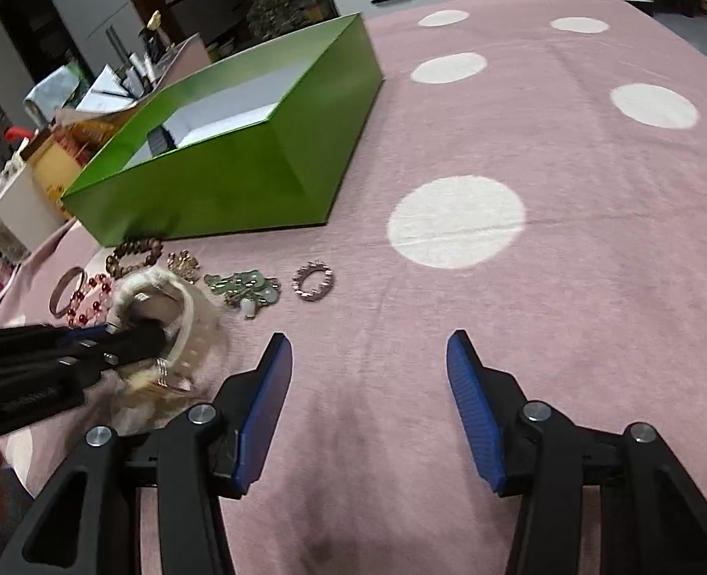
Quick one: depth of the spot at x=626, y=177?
161 mm
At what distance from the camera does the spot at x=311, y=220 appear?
221 mm
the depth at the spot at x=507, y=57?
282 mm
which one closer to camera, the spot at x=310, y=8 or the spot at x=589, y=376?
The spot at x=589, y=376
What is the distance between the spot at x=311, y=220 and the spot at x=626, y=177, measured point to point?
187 mm
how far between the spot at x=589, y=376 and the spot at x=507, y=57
303 mm
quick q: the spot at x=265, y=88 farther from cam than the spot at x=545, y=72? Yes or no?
Yes
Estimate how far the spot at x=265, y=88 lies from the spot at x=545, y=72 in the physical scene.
286 mm
